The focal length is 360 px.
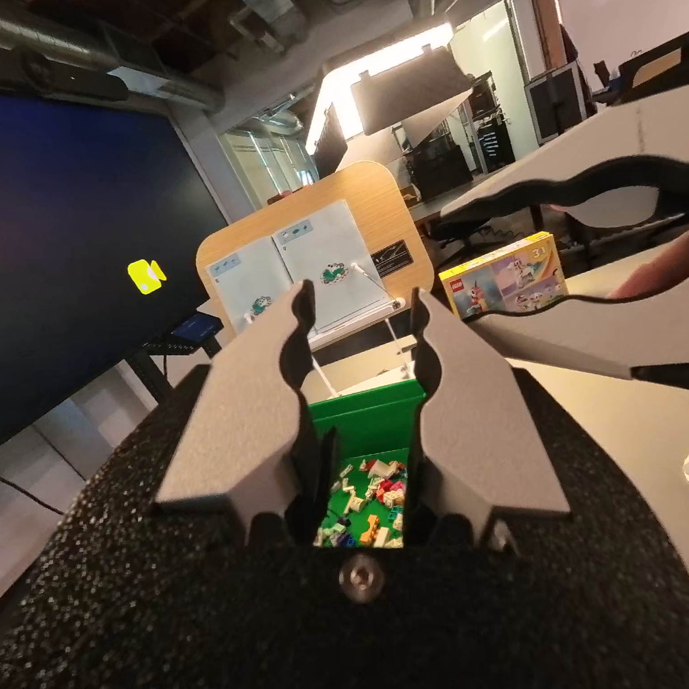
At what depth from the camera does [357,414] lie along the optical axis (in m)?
0.513

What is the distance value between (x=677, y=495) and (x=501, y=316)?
0.340m

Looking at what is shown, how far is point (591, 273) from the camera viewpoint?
694mm

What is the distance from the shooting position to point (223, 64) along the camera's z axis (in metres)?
4.442

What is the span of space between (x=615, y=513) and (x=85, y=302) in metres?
1.578

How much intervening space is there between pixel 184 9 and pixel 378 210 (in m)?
4.303

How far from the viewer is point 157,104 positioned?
429.7 centimetres

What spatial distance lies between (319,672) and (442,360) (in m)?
0.068

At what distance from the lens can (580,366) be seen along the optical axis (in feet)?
0.350

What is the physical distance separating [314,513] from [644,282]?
277 millimetres

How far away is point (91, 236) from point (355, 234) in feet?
4.317

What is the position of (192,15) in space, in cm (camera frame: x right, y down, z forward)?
(-147.4, -323.5, 345.6)

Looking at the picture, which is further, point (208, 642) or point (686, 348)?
point (686, 348)

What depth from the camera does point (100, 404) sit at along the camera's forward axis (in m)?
2.498

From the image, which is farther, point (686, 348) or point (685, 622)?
point (686, 348)

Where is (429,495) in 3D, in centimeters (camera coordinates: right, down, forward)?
(1.8, 3.0, 7.3)

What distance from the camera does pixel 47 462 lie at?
7.772 ft

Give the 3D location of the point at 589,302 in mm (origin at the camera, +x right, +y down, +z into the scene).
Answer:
(73, -13, 103)

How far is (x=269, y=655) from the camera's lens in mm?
45

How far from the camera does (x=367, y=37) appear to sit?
4154mm
